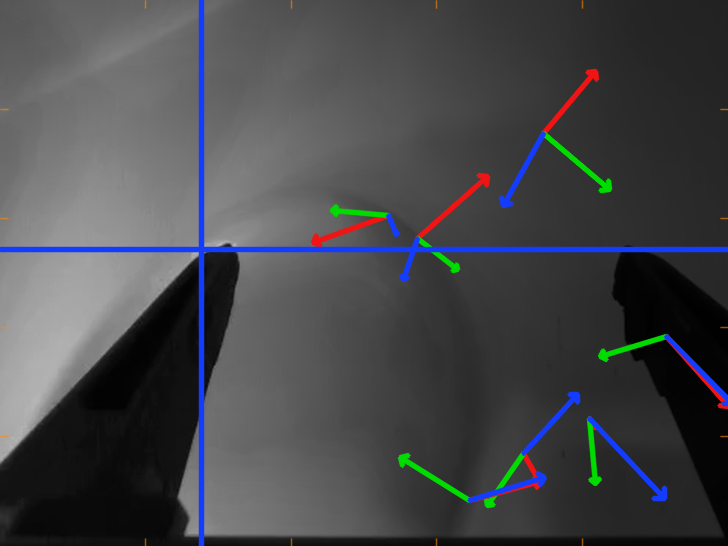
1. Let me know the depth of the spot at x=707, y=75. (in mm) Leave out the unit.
163
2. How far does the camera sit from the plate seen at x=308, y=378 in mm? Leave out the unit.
163
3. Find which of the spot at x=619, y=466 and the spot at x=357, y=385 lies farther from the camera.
spot at x=357, y=385
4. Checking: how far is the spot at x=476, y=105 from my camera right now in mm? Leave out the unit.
206
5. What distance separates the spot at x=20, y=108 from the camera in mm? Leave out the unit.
502
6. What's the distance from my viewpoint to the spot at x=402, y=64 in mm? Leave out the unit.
251
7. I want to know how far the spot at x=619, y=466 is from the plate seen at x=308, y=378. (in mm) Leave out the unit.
95
